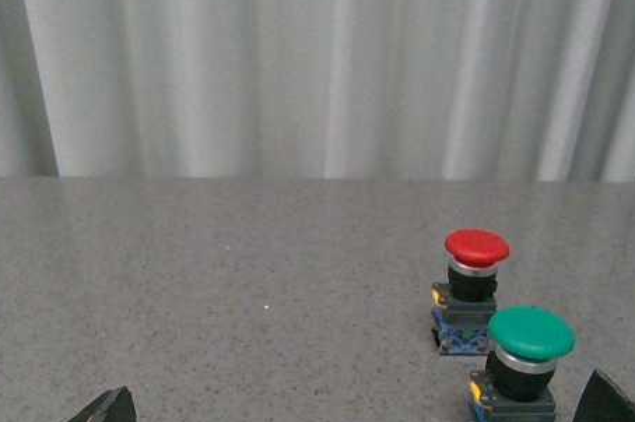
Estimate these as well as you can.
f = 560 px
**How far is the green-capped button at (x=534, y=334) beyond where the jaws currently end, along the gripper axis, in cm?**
13.3

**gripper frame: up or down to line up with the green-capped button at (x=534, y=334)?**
down

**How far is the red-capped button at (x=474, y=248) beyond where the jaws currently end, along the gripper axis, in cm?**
22.4

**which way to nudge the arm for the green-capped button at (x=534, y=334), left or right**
right

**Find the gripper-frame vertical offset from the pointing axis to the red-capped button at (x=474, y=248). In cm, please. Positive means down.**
8.2

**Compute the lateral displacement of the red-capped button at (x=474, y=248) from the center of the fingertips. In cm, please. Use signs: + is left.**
-10.0

